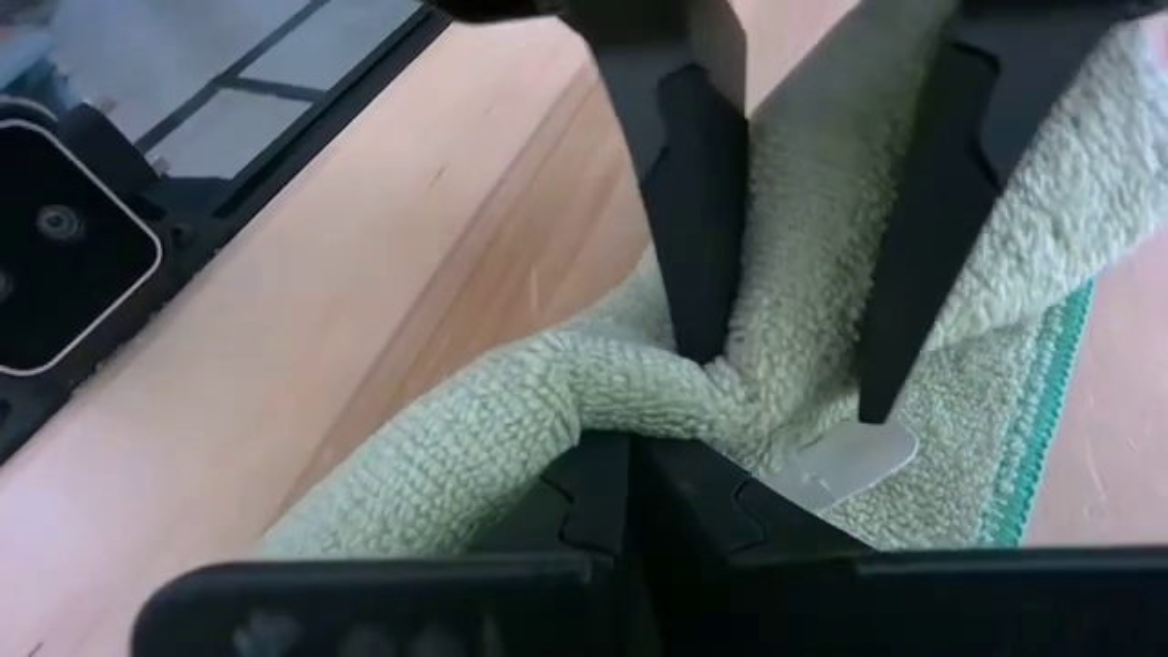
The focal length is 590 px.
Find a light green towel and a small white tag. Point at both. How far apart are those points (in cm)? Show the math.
Light green towel: at (435, 475), depth ≈ 8.8 cm
Small white tag: at (858, 455), depth ≈ 10.8 cm
Offset across the image ≈ 7.2 cm
Depth offset = 10.8 − 8.8 = 2.0 cm
Total distance = √(offset across the image² + depth offset²) = √(7.2² + 2.0²) = 7.5 cm
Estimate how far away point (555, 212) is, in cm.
15.1
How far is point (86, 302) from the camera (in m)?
0.125
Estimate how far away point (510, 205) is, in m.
0.154
